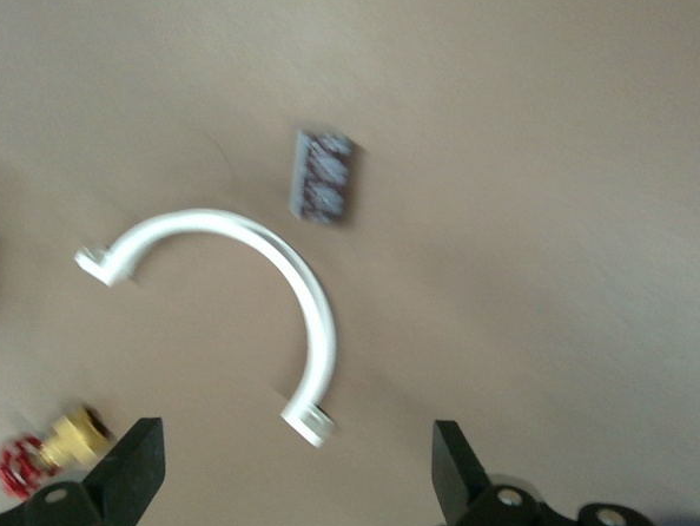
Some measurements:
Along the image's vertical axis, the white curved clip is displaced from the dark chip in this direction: down.
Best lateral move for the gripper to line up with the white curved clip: left.
